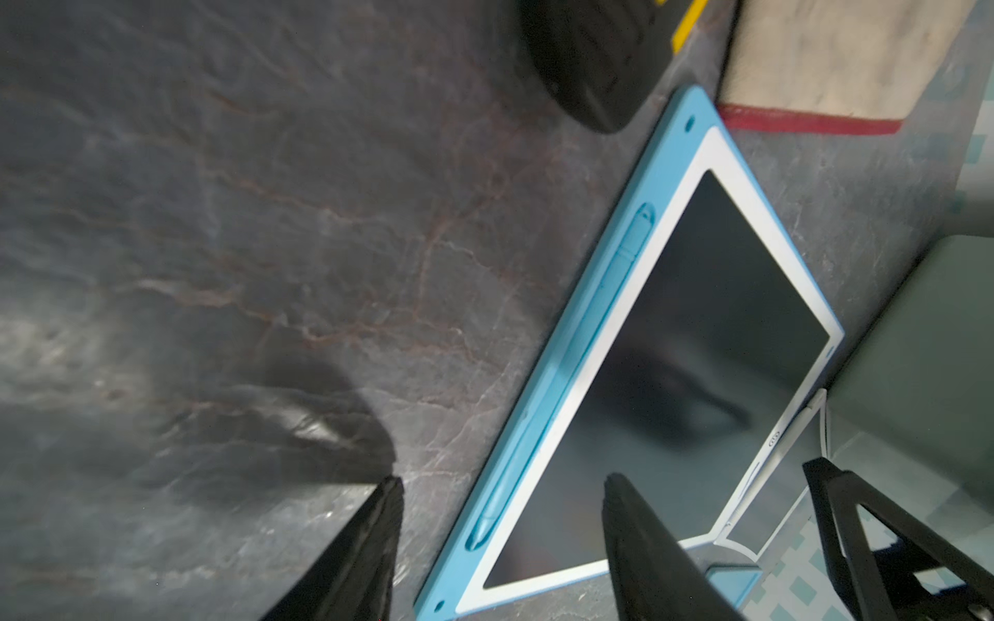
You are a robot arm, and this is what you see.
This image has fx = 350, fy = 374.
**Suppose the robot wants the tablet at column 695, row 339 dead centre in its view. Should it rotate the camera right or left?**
Right

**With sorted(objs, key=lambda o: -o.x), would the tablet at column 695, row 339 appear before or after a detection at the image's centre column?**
Before

